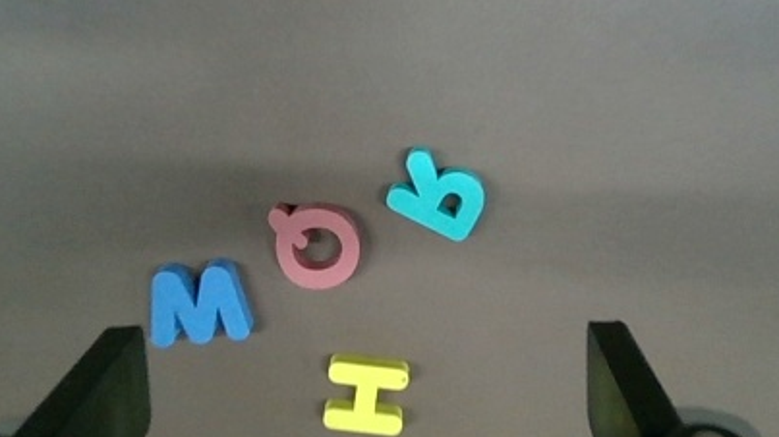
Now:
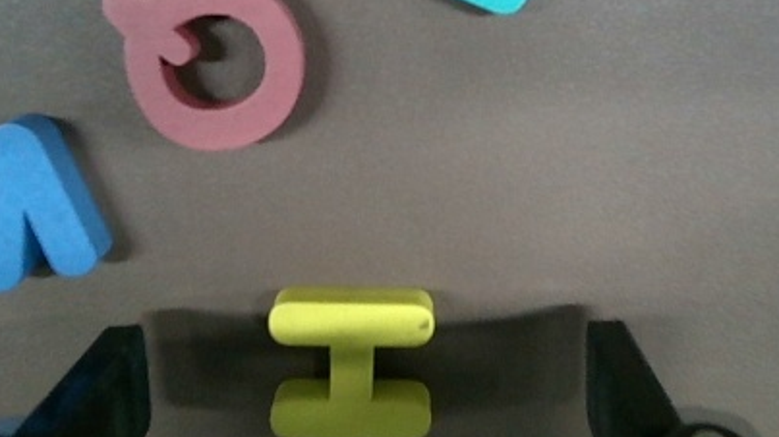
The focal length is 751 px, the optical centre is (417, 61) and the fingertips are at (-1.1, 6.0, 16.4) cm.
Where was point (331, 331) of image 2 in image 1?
[357, 378]
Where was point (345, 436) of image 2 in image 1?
[359, 429]
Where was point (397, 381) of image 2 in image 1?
[387, 405]
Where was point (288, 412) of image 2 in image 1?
[332, 415]
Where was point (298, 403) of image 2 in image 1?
[337, 411]
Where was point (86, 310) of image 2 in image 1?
[241, 355]
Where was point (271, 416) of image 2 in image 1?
[324, 416]
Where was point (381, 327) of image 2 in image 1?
[382, 378]
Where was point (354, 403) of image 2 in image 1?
[365, 413]
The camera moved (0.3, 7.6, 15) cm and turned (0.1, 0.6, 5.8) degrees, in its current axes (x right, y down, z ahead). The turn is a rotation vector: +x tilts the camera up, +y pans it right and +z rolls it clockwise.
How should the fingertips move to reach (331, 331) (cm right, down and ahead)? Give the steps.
Same point in image 1: (357, 378)
Lens distortion: too large to triangulate
Depth by eye: about 14.4 cm
Right of the camera = (x - centre x) * depth / focal length = (331 - 417) * 14.4 / 751 = -1.6 cm
Down from the camera = (y - centre y) * depth / focal length = (331 - 61) * 14.4 / 751 = 5.2 cm
From the fingertips = (right, down, depth) - fingertips = (-1.6, 5.2, 14.4) - (-1.1, 6.0, 16.4) = (-0.5, -0.8, -2.0) cm
Would closing now pinch that exact spot? yes
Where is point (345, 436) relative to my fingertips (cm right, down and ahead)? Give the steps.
Same point in image 1: (359, 429)
Lens distortion: small
With the camera's turn undone = (359, 429) rotated by (-0.1, -0.6, -5.8) degrees = (389, 435)
Shift in x = 389 - 345 = 44 px
Pixels from centre = 389 - 417 = -28 px
Depth = (focal length * move right - pixels from centre * move ahead) / shift = (751 * 0.3 - (-28) * 15) / 44 = (225.3 - (-420)) / 44 = 645.3 / 44 = 14.7 cm
Right of the camera = (x - centre x) * depth / focal length = (345 - 417) * 14.7 / 751 = -1.4 cm
Down from the camera = (y - centre y) * depth / focal length = (436 - 61) * 14.7 / 751 = 7.3 cm
From the fingertips = (right, down, depth) - fingertips = (-1.4, 7.3, 14.7) - (-1.1, 6.0, 16.4) = (-0.3, 1.3, -1.7) cm
Would closing now pinch that exact spot? maybe
